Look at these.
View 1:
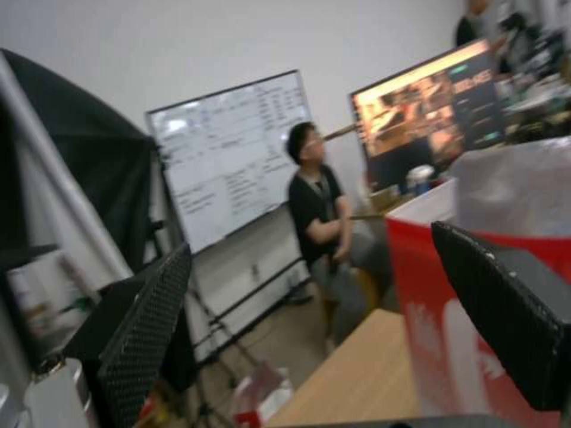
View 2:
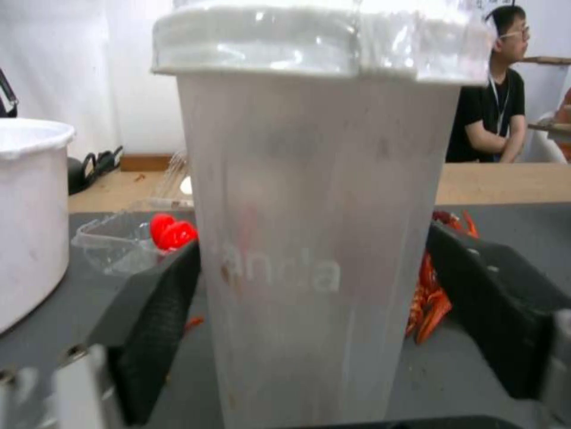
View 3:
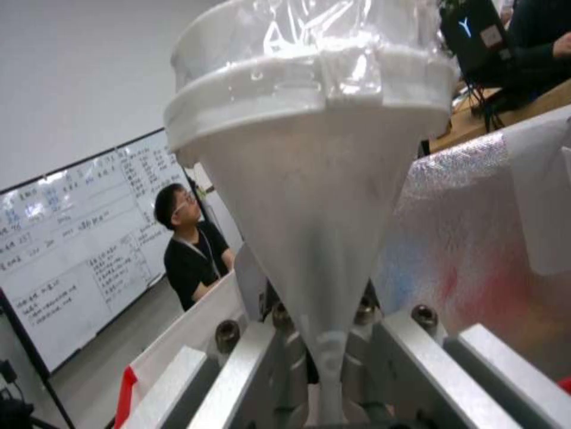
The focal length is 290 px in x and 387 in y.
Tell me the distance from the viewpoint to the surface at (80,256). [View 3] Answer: 2.00 meters
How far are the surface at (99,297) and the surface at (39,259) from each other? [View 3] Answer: 0.40 meters
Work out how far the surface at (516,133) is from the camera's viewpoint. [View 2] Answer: 1.73 meters
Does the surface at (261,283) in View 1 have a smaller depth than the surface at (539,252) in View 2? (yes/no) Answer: no
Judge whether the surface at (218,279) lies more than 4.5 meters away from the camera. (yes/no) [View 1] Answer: no
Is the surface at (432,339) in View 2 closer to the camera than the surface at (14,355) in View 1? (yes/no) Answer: yes
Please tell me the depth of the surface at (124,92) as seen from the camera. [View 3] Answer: 2.51 meters
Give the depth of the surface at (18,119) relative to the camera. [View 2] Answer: 0.28 meters
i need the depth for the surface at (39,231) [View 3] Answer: 1.86 meters
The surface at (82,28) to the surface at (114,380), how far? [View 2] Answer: 0.61 meters
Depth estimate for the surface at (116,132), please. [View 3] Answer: 2.40 meters
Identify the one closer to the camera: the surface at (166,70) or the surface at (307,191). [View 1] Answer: the surface at (307,191)
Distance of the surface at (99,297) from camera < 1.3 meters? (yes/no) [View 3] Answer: no
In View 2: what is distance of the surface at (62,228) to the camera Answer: 0.24 meters
